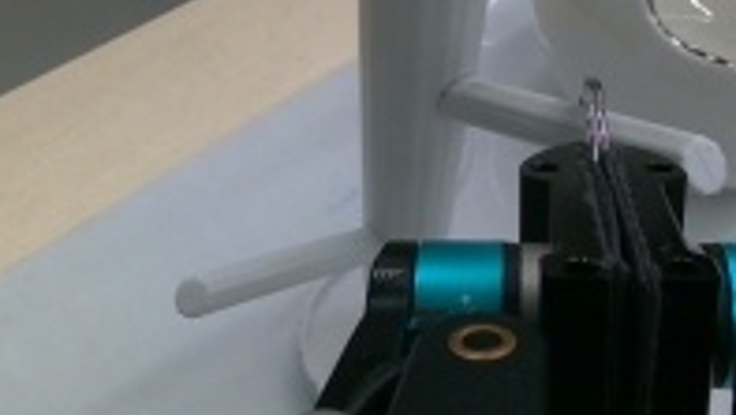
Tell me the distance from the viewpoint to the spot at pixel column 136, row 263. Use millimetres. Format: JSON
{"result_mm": 271}
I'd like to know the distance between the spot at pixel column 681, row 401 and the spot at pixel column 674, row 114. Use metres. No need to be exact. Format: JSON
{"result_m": 0.16}
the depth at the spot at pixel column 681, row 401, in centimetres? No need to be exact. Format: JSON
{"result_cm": 8}
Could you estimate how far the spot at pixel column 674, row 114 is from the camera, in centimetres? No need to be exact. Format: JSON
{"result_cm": 22}
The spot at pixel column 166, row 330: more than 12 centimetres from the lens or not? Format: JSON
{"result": true}
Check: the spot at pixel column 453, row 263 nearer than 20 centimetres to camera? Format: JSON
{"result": true}
